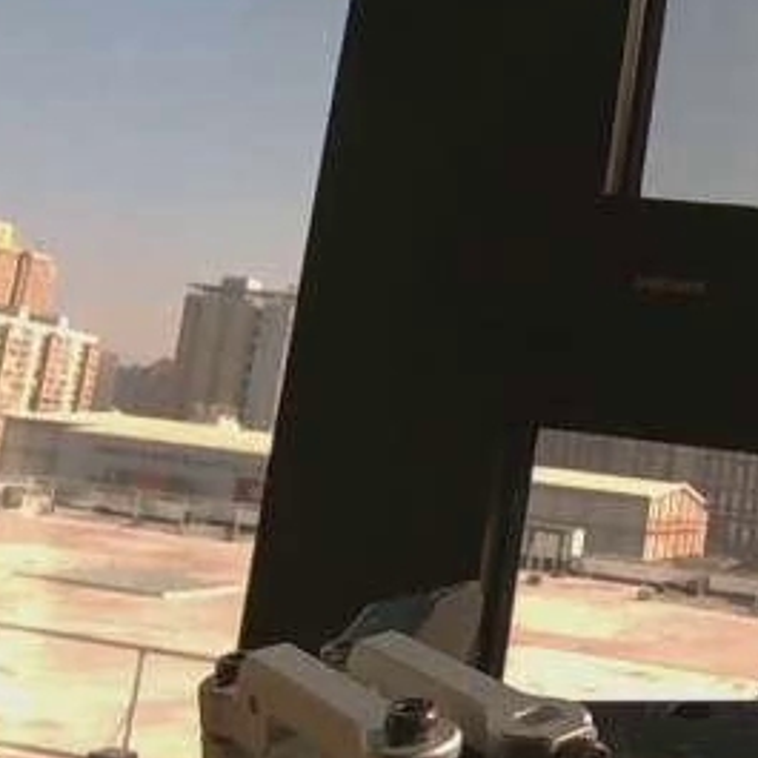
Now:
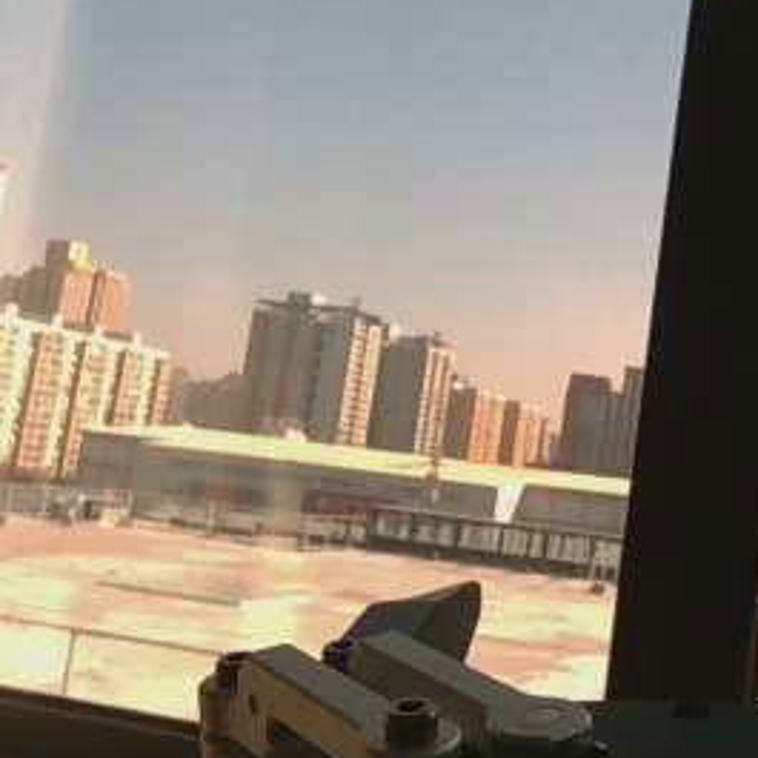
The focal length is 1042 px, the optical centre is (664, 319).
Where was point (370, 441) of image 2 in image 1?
hidden
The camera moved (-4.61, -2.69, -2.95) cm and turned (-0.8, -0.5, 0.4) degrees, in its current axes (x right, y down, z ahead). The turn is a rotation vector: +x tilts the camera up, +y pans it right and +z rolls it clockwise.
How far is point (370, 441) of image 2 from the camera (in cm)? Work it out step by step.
Match in image 1: hidden, so can't triangulate
Depth by eye ≈ 95.5 cm
